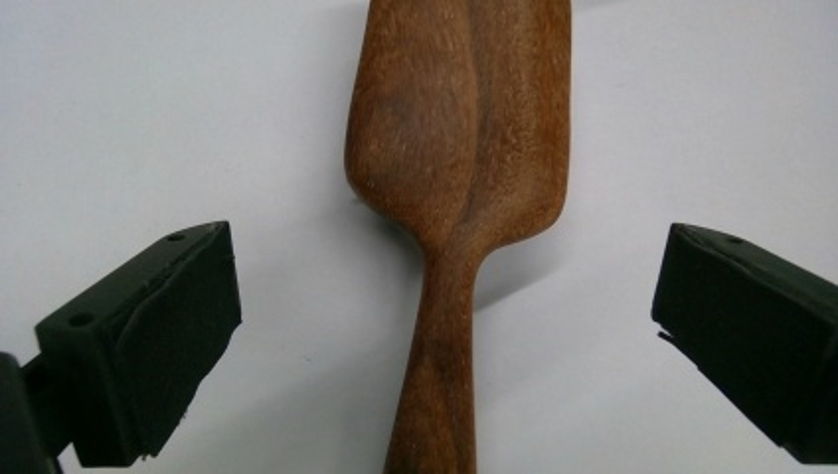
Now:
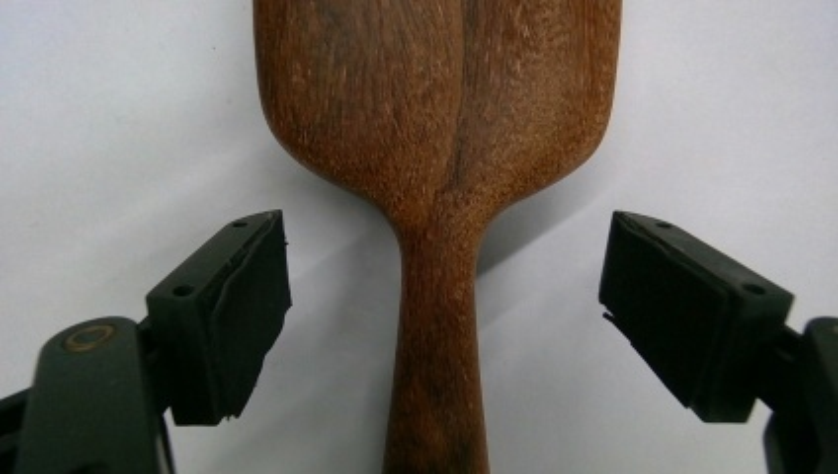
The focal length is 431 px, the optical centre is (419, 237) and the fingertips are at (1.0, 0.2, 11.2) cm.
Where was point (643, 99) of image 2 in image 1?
[586, 210]
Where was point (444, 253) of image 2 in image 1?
[455, 266]
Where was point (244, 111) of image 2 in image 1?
[316, 177]
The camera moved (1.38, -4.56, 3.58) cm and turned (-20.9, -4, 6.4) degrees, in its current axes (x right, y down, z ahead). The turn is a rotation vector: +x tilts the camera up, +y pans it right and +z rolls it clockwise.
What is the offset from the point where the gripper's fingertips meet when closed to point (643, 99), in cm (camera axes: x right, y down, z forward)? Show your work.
In image 1: (586, 210)
Lens distortion: small
Corrected for the turn = (586, 210) rotated by (20.9, 4, -6.4) degrees = (628, 13)
Parallax in y = 13 - 99 = -86 px
Pixels from centre = 13 - 237 = -224 px
Depth = (focal length * move down - pixels from centre * move ahead) / parallax = (431 * (-4.56) - (-224) * 3.58) / (-86) = (-1965.36 - (-801.92)) / (-86) = -1163.44 / (-86) = 13.5 cm
Right of the camera = (x - centre x) * depth / focal length = (643 - 419) * 13.5 / 431 = 7.0 cm
Down from the camera = (y - centre y) * depth / focal length = (99 - 237) * 13.5 / 431 = -4.3 cm
Offset = (right, down, depth) - fingertips = (7.0, -4.3, 13.5) - (1.0, 0.2, 11.2) = (6.0, -4.5, 2.3) cm
Is that point where the fingertips would close? no
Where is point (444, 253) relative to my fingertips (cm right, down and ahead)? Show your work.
In image 1: (455, 266)
Lens distortion: small
Corrected for the turn = (455, 266) rotated by (20.9, 4, -6.4) degrees = (482, 98)
Parallax in y = 98 - 253 = -155 px
Pixels from centre = 98 - 237 = -139 px
Depth = (focal length * move down - pixels from centre * move ahead) / parallax = (431 * (-4.56) - (-139) * 3.58) / (-155) = (-1965.36 - (-497.62)) / (-155) = -1467.74 / (-155) = 9.5 cm
Right of the camera = (x - centre x) * depth / focal length = (444 - 419) * 9.5 / 431 = 0.6 cm
Down from the camera = (y - centre y) * depth / focal length = (253 - 237) * 9.5 / 431 = 0.4 cm
Offset = (right, down, depth) - fingertips = (0.6, 0.4, 9.5) - (1.0, 0.2, 11.2) = (-0.4, 0.2, -1.7) cm
Is that point where the fingertips would close? yes
